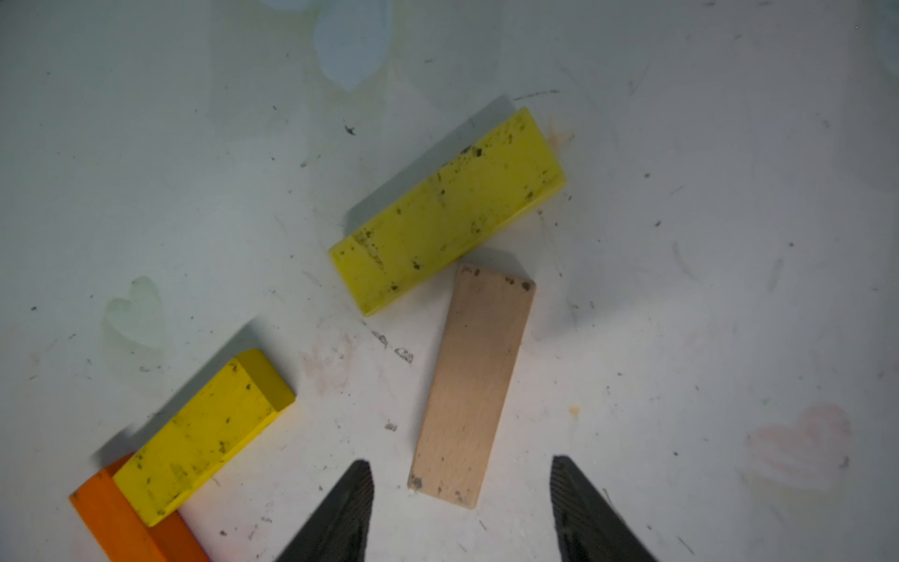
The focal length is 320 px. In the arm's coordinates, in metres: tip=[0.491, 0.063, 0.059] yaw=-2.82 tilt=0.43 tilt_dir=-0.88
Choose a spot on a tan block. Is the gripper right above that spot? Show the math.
Tan block: at (474, 384)
Where the gripper would land: (467, 422)
Gap right in the image ~ 0.002 m
Gap up in the image ~ 0.014 m
Image right, in the arm's axes = (cos(yaw), sin(yaw)) = (cos(-2.82), sin(-2.82)) = (-0.949, -0.316)
Image up, in the arm's axes = (-sin(yaw), cos(yaw)) = (0.316, -0.949)
Move = gap right * image right + gap up * image up = 0.002 * (-0.949, -0.316) + 0.014 * (0.316, -0.949) = (0.003, -0.014) m
New position = tip + move = (0.491, 0.063) + (0.003, -0.014) = (0.494, 0.049) m
Length of the move = sqrt(0.003**2 + (-0.014)**2) = 0.014 m
Lined up (within 0.02 m)? 0.014 < 0.02, so yes
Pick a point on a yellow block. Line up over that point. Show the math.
Yellow block: at (447, 209)
Where the gripper would land: (467, 422)
Gap right in the image ~ -0.009 m
Gap up in the image ~ 0.078 m
Image right, in the arm's axes = (cos(yaw), sin(yaw)) = (cos(-2.82), sin(-2.82)) = (-0.949, -0.316)
Image up, in the arm's axes = (-sin(yaw), cos(yaw)) = (0.316, -0.949)
Move = gap right * image right + gap up * image up = -0.009 * (-0.949, -0.316) + 0.078 * (0.316, -0.949) = (0.033, -0.071) m
New position = tip + move = (0.491, 0.063) + (0.033, -0.071) = (0.524, -0.008) m
Length of the move = sqrt(0.033**2 + (-0.071)**2) = 0.078 m
Lined up to begin with (within 0.02 m)? 0.078 >= 0.02, so no
